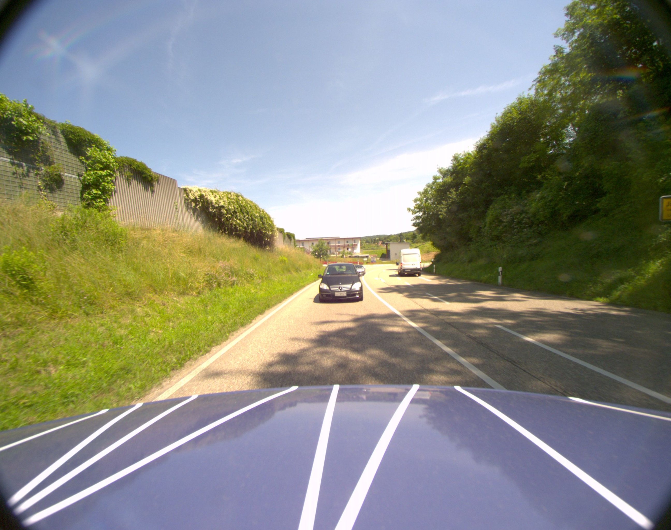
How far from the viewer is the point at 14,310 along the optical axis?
13.1ft

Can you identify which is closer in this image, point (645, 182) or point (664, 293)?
point (664, 293)

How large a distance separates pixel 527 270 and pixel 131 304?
56.6ft

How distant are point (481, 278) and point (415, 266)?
5.92 m

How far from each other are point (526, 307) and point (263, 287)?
11958mm

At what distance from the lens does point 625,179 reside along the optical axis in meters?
10.7

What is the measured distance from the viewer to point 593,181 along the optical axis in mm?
13221

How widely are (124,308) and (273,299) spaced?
5.34 m

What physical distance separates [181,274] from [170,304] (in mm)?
2082

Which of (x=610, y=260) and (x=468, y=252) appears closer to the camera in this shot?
(x=610, y=260)

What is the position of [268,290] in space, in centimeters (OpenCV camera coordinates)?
(-390, 130, 1342)

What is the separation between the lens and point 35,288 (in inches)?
168

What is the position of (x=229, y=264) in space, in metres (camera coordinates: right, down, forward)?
(-5.31, -0.17, 11.69)

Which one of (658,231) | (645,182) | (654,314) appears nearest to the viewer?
(654,314)

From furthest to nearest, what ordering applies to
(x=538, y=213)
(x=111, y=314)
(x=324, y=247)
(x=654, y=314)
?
(x=324, y=247) > (x=538, y=213) > (x=654, y=314) > (x=111, y=314)

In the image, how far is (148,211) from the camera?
12.8 metres

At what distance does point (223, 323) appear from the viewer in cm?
643

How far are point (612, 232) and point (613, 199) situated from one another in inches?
53.0

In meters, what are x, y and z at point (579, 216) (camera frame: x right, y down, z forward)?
(14.33, -3.04, 13.93)

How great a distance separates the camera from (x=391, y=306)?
28.5 ft

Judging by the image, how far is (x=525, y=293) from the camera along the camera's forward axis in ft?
33.8

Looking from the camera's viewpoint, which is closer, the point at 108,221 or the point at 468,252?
the point at 108,221

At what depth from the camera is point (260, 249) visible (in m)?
21.5
